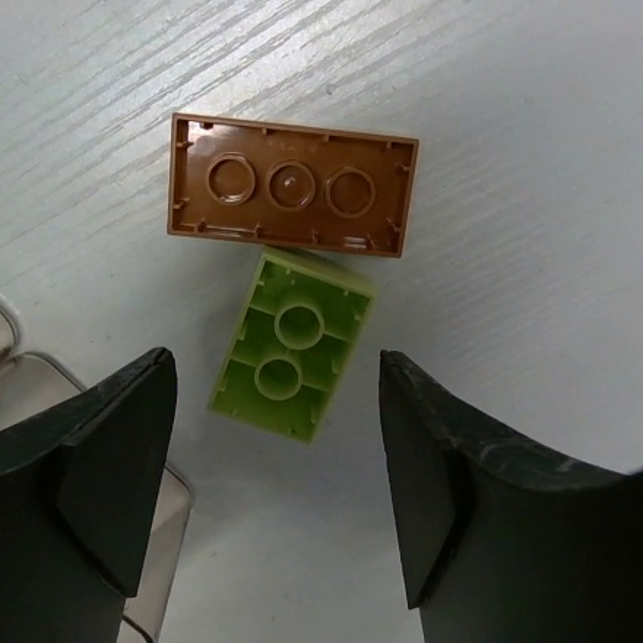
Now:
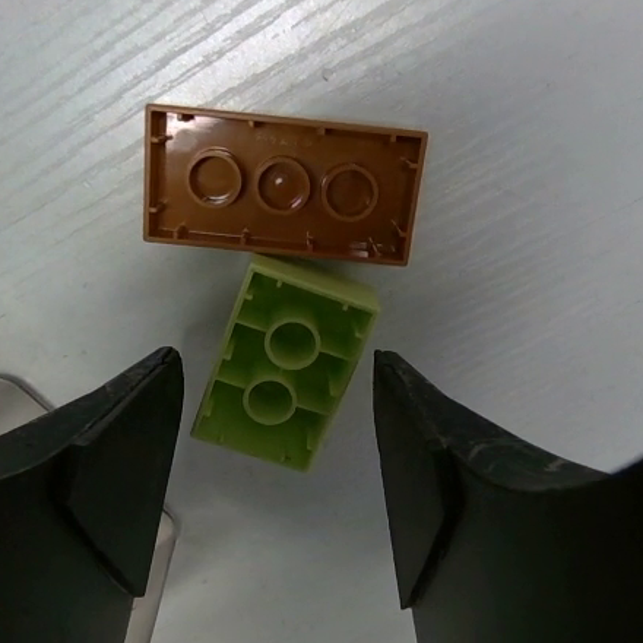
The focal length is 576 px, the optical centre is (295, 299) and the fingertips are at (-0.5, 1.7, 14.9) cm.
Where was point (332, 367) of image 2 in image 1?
[334, 347]
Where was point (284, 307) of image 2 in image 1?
[292, 293]
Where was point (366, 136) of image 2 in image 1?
[365, 143]
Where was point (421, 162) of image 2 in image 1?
[413, 166]
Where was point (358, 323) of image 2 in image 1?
[357, 308]
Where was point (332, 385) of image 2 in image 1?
[334, 363]
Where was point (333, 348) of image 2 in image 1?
[335, 330]
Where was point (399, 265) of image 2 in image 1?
[394, 257]
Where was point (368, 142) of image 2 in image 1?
[367, 148]
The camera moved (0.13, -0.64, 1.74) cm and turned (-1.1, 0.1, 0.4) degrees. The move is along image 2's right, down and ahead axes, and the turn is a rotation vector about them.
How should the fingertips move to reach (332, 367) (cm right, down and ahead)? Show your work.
Same point in image 1: (334, 347)
Lens distortion: small
With the camera's turn undone = (334, 347) rotated by (1.1, -0.1, -0.4) degrees = (333, 336)
Shift in y = 336 − 367 = -31 px
Pixels from centre = 336 − 299 = 37 px
Depth = (focal length × move down − pixels from centre × move ahead) / shift = (576 × (-0.64) − 37 × 1.74) / (-31) = (-368.64 − 64.38) / (-31) = -433.02 / (-31) = 14.0 cm
Right of the camera = (x − centre x) × depth / focal length = (332 − 295) × 14.0 / 576 = 0.9 cm
Down from the camera = (y − centre y) × depth / focal length = (367 − 299) × 14.0 / 576 = 1.7 cm
From the fingertips = (right, down, depth) − fingertips = (0.9, 1.7, 14.0) − (-0.5, 1.7, 14.9) = (1.4, 0.0, -0.9) cm
Between the fingers? yes
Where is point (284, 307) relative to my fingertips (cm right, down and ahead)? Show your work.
Same point in image 1: (292, 293)
Lens distortion: small
With the camera's turn undone = (292, 293) rotated by (1.1, -0.1, -0.4) degrees = (291, 282)
Shift in y = 282 − 307 = -25 px
Pixels from centre = 282 − 299 = -17 px
Depth = (focal length × move down − pixels from centre × move ahead) / shift = (576 × (-0.64) − (-17) × 1.74) / (-25) = (-368.64 − (-29.58)) / (-25) = -339.06 / (-25) = 13.6 cm
Right of the camera = (x − centre x) × depth / focal length = (284 − 295) × 13.6 / 576 = -0.3 cm
Down from the camera = (y − centre y) × depth / focal length = (307 − 299) × 13.6 / 576 = 0.2 cm
From the fingertips = (right, down, depth) − fingertips = (-0.3, 0.2, 13.6) − (-0.5, 1.7, 14.9) = (0.2, -1.5, -1.3) cm
Between the fingers? no
